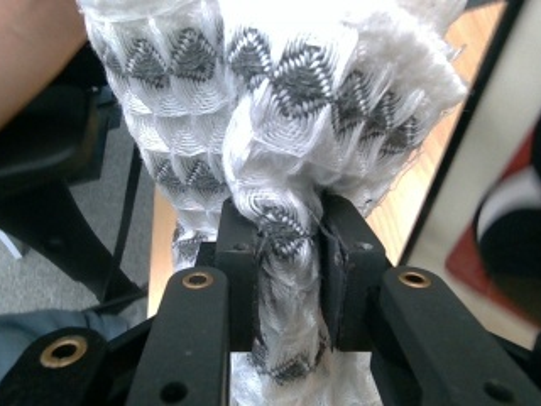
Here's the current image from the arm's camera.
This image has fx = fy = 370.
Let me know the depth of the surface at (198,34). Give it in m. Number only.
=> 0.075
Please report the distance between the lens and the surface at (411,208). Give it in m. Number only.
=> 0.281
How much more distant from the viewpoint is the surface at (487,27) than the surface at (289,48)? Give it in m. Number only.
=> 0.279
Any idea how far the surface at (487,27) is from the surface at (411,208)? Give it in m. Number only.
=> 0.201
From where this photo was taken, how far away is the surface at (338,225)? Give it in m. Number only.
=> 0.082
